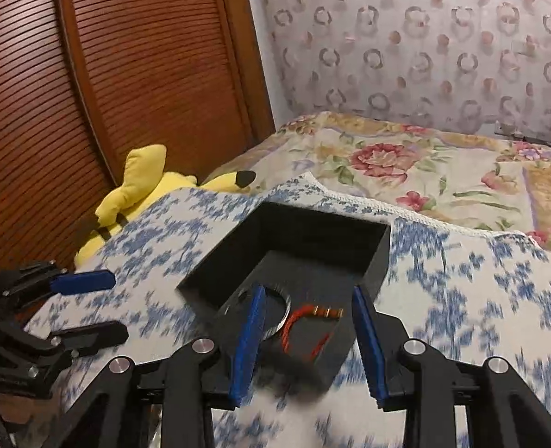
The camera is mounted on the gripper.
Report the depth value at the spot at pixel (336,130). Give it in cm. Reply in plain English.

The spot at pixel (336,130) lies at roughly 124.2 centimetres from the camera.

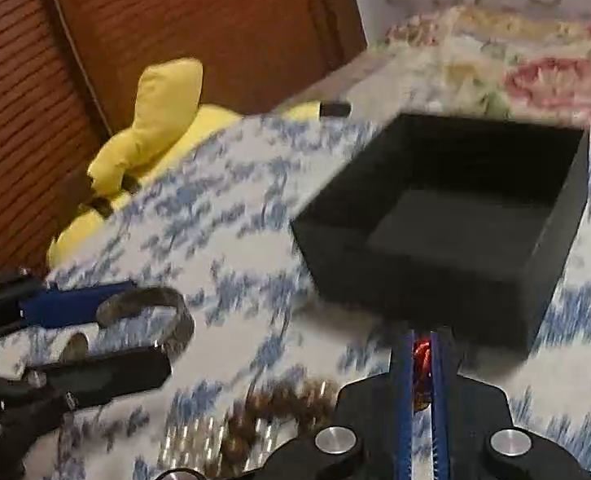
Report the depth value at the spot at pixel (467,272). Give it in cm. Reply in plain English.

The spot at pixel (467,272) lies at roughly 19.7 centimetres from the camera.

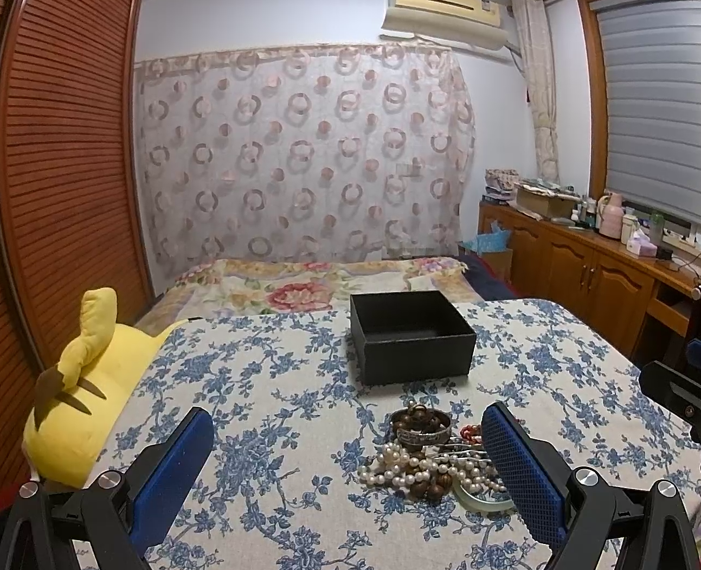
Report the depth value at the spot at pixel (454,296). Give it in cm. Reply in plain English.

The spot at pixel (454,296) lies at roughly 128.0 centimetres from the camera.

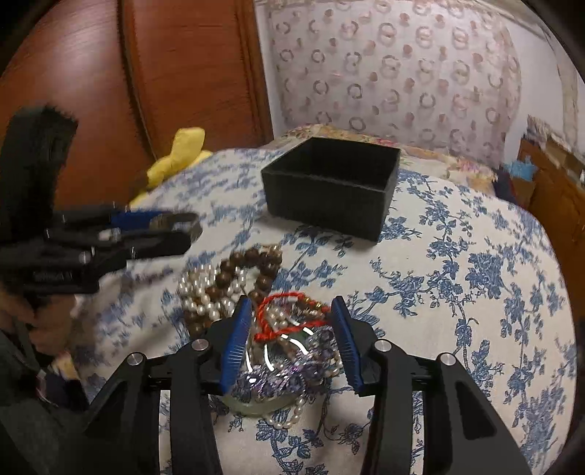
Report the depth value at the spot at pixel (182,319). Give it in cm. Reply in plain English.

The spot at pixel (182,319) lies at roughly 16.8 centimetres from the camera.

